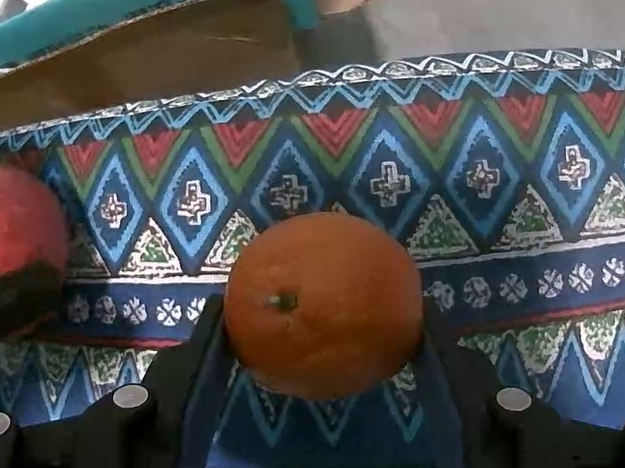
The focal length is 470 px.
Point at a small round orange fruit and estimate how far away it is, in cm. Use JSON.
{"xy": [322, 312], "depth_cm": 9.1}
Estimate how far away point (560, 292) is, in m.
0.155
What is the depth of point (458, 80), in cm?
17.5
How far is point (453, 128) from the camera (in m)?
0.167
